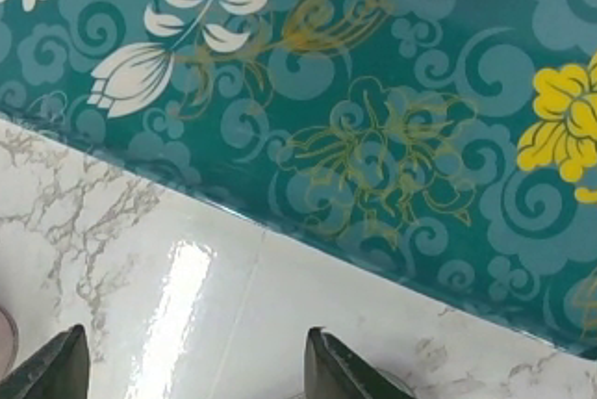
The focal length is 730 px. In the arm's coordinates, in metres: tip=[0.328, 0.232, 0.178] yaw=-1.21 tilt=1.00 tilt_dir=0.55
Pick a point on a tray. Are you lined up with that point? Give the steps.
Tray: pixel (521, 141)
Where the gripper would land if lowered straight down: (305, 339)
Error right in the image ≈ 0.087 m
Error up in the image ≈ 0.076 m
Image right, in the arm's axes = (cos(yaw), sin(yaw)) = (cos(-1.21), sin(-1.21)) = (0.353, -0.936)
Image up, in the arm's axes = (-sin(yaw), cos(yaw)) = (0.936, 0.353)
Move = error right · image right + error up · image up = 0.087 · (0.353, -0.936) + 0.076 · (0.936, 0.353) = (0.102, -0.055) m
New position = tip + move = (0.328, 0.232) + (0.102, -0.055) = (0.430, 0.177) m
Distance to move = √(0.102² + (-0.055)²) = 0.116 m
Lined up (within 0.02 m)? 0.116 ≥ 0.02, so no
